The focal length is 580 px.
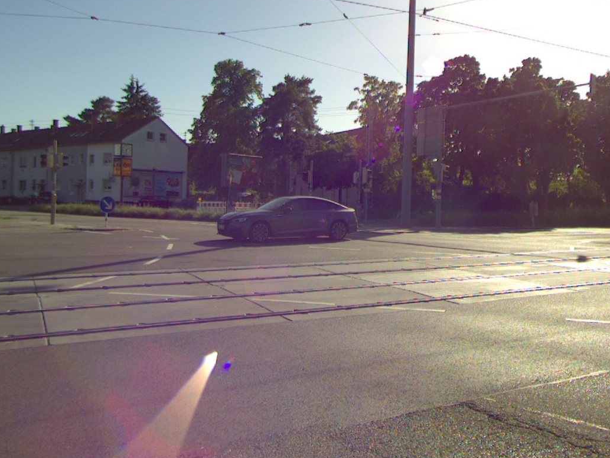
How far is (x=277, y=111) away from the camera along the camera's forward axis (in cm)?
6734

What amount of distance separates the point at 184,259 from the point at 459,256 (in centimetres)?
612

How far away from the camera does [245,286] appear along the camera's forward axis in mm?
9025

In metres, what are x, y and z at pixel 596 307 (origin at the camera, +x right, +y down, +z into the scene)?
(3.82, 0.98, 7.44)

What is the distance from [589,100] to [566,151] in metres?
15.2

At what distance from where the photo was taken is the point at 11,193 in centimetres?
7160

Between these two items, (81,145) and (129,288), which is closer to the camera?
(129,288)

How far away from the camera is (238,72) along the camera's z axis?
7722 cm

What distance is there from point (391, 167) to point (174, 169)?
26.9 m

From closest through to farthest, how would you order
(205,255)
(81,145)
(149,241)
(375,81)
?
(205,255) → (149,241) → (375,81) → (81,145)

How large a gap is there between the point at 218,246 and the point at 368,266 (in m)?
4.83

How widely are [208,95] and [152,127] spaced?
15421 millimetres

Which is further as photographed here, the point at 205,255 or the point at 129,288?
the point at 205,255

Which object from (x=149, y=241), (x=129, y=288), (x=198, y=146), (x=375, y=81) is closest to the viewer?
(x=129, y=288)

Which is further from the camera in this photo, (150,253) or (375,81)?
(375,81)

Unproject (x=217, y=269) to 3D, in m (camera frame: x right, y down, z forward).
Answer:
(-1.59, 0.71, 10.91)

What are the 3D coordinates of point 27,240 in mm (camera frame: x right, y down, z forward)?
(-7237, 255, 15825)

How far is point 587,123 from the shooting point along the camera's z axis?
58897 mm

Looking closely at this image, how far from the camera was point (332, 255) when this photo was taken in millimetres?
13354

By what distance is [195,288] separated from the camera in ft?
29.1

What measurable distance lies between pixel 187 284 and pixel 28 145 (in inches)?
2936

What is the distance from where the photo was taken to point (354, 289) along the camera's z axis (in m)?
8.64

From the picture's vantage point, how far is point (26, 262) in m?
11.6
